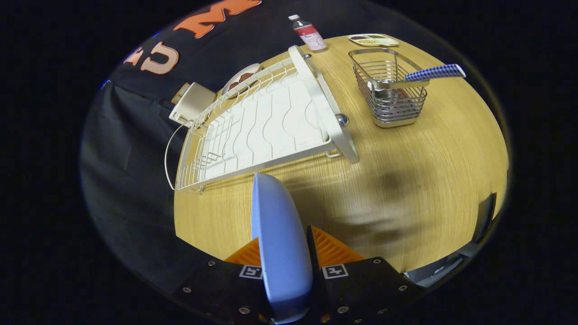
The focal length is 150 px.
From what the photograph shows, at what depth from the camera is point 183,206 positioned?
0.406 meters

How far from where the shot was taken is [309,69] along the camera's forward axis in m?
0.106

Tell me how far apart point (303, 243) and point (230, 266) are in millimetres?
51

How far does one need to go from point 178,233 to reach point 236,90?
645mm

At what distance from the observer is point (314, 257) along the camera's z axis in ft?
0.280

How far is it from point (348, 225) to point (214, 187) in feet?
0.988

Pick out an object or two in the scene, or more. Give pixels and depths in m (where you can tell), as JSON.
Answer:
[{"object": "wooden table", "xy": [407, 189], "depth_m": 0.136}, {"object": "white wire dish rack", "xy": [267, 122]}, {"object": "wire basket", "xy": [391, 93]}, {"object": "pale blue plate", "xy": [277, 234], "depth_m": 0.082}, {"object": "cream box", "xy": [192, 103], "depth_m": 0.415}, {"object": "white cap", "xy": [293, 17]}]

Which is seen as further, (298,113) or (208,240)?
(208,240)

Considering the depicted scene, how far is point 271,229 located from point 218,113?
0.506 meters

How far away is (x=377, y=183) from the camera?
0.158 meters

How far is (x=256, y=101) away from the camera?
12.73 inches

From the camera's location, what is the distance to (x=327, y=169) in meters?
0.197

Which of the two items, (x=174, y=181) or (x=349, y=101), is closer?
(x=349, y=101)

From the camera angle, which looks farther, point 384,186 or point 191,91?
point 191,91

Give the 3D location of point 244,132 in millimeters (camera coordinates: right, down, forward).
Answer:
(-109, -94, 310)

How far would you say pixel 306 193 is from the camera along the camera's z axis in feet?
0.663

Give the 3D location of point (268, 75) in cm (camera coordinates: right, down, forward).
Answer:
(-7.6, -33.2, 36.7)

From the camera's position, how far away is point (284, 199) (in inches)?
4.51
